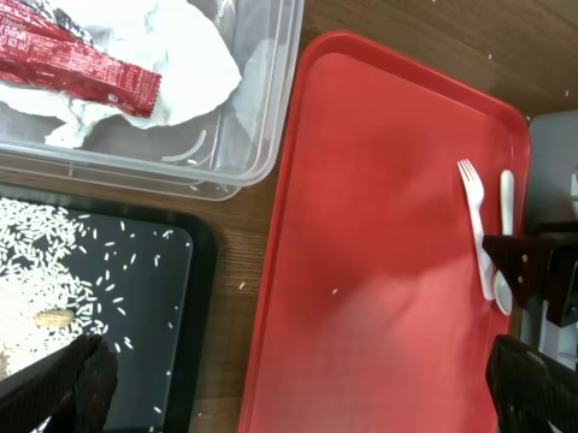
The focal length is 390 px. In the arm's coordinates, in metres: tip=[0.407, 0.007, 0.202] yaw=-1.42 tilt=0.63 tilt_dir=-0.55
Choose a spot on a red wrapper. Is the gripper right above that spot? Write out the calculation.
Red wrapper: pixel (36, 54)
Going straight down, the gripper lands at: (179, 265)
Offset right in the image ≈ -0.084 m
Offset up in the image ≈ 0.122 m
Image right, in the arm's axes = (cos(yaw), sin(yaw)) = (cos(-1.42), sin(-1.42)) = (0.150, -0.989)
Image up, in the arm's axes = (-sin(yaw), cos(yaw)) = (0.989, 0.150)
Move = offset right · image right + offset up · image up = -0.084 · (0.150, -0.989) + 0.122 · (0.989, 0.150) = (0.108, 0.101) m
New position = tip + move = (0.407, 0.007) + (0.108, 0.101) = (0.515, 0.108) m
Length of the move = √(0.108² + 0.101²) = 0.148 m
Lined up (within 0.02 m)? 0.148 ≥ 0.02, so no
